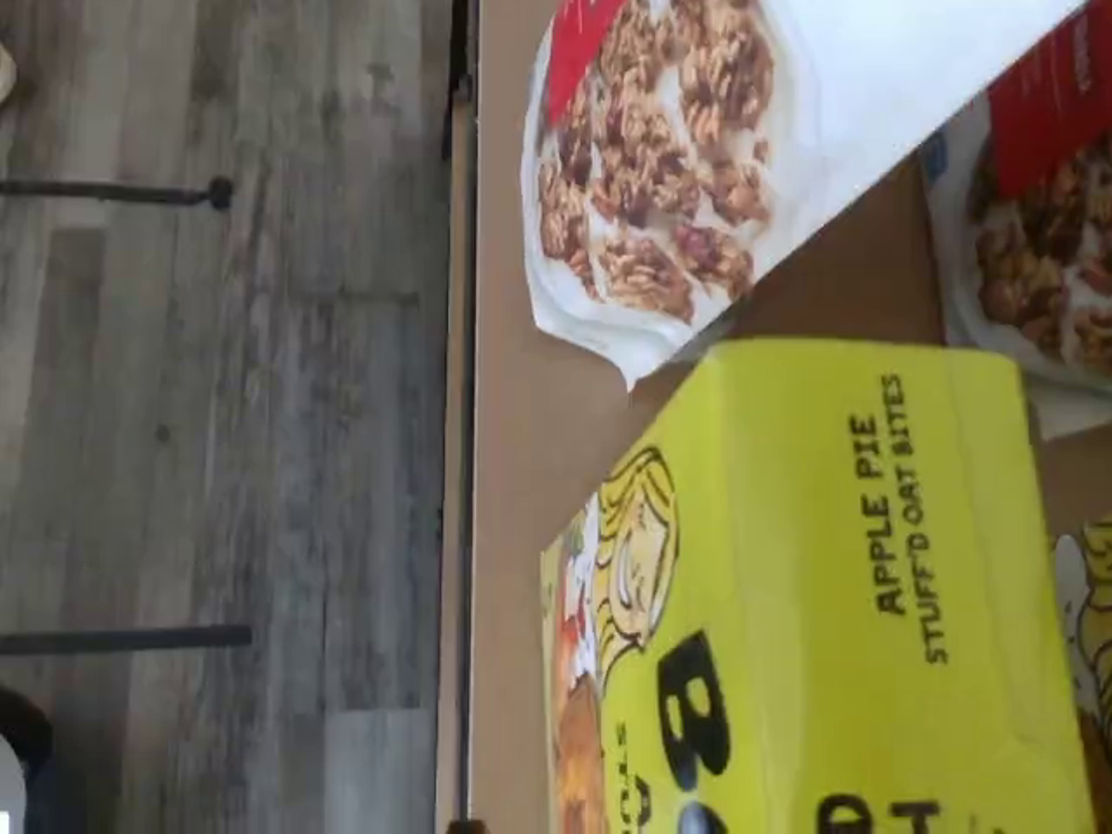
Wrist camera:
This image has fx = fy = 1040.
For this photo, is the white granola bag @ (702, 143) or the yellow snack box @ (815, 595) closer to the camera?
yellow snack box
